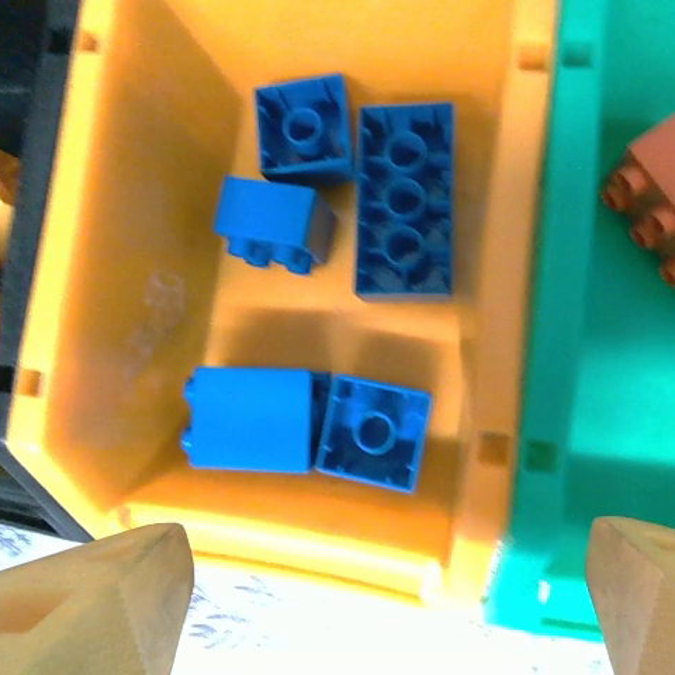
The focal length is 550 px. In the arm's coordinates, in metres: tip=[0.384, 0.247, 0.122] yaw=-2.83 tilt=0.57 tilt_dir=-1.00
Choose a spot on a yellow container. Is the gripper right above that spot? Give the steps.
Yellow container: pixel (142, 298)
Spot straight below the gripper: (432, 473)
Offset right in the picture ≈ -0.083 m
Offset up in the picture ≈ 0.056 m
Picture right, in the arm's axes = (cos(yaw), sin(yaw)) = (cos(-2.83), sin(-2.83)) = (-0.952, -0.307)
Picture up, in the arm's axes = (-sin(yaw), cos(yaw)) = (0.307, -0.952)
Move = offset right × picture right + offset up × picture up = -0.083 × (-0.952, -0.307) + 0.056 × (0.307, -0.952) = (0.096, -0.028) m
Goal = tip + move = (0.384, 0.247) + (0.096, -0.028) = (0.480, 0.219) m
Length of the move = √(0.096² + (-0.028)²) = 0.100 m
Lined up (within 0.02 m)? 0.100 ≥ 0.02, so no
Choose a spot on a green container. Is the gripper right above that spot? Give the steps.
Green container: pixel (674, 422)
Spot straight below the gripper: (432, 473)
Offset right in the picture ≈ 0.081 m
Offset up in the picture ≈ 0.016 m
Picture right, in the arm's axes = (cos(yaw), sin(yaw)) = (cos(-2.83), sin(-2.83)) = (-0.952, -0.307)
Picture up, in the arm's axes = (-sin(yaw), cos(yaw)) = (0.307, -0.952)
Move = offset right × picture right + offset up × picture up = 0.081 × (-0.952, -0.307) + 0.016 × (0.307, -0.952) = (-0.072, -0.040) m
Goal = tip + move = (0.384, 0.247) + (-0.072, -0.040) = (0.312, 0.207) m
Length of the move = √((-0.072)² + (-0.040)²) = 0.082 m
Lined up (within 0.02 m)? 0.082 ≥ 0.02, so no
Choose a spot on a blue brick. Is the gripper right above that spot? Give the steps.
Blue brick: pixel (404, 172)
Spot straight below the gripper: (432, 473)
Offset right in the picture ≈ -0.005 m
Offset up in the picture ≈ 0.098 m
Picture right, in the arm's axes = (cos(yaw), sin(yaw)) = (cos(-2.83), sin(-2.83)) = (-0.952, -0.307)
Picture up, in the arm's axes = (-sin(yaw), cos(yaw)) = (0.307, -0.952)
Move = offset right × picture right + offset up × picture up = -0.005 × (-0.952, -0.307) + 0.098 × (0.307, -0.952) = (0.035, -0.092) m
Goal = tip + move = (0.384, 0.247) + (0.035, -0.092) = (0.419, 0.155) m
Length of the move = √(0.035² + (-0.092)²) = 0.098 m
Lined up (within 0.02 m)? 0.098 ≥ 0.02, so no
